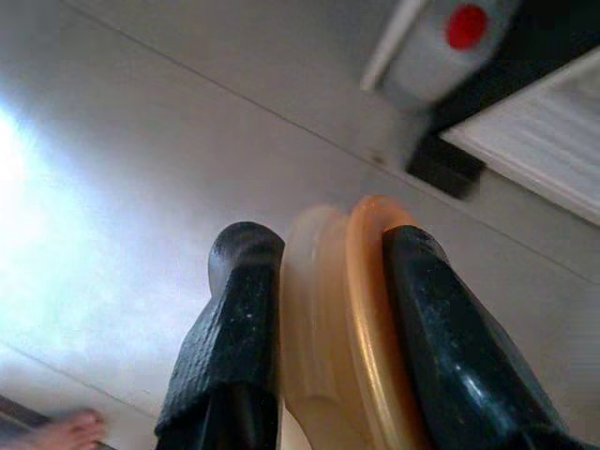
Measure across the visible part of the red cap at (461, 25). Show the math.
Physical span ~ 4.3 cm
Edge pixels: (449, 19), (482, 36)
Span in the image = sqrt((482 - 449)**2 + (36 - 19)**2) = 37 px
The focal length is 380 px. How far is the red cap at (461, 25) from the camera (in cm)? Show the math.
Depth = focal length * physical span / span in the image = 380 * 4.3 / 37 = 44.2 cm
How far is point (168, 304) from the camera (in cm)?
66.7
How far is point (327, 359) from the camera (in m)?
0.070
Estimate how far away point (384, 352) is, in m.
0.064
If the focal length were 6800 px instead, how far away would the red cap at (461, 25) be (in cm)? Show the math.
Depth = focal length * physical span / span in the image = 6800 * 4.3 / 37 = 790.3 cm
